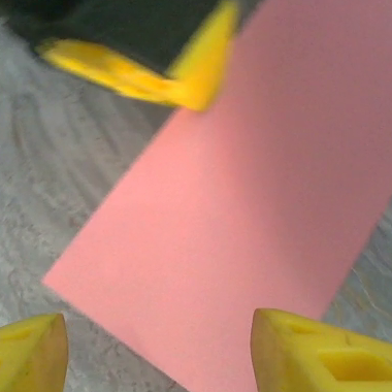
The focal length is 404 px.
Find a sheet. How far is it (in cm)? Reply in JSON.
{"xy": [277, 190], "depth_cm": 17.6}
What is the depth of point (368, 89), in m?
0.19
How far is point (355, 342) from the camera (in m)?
0.07
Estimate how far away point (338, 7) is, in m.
0.19
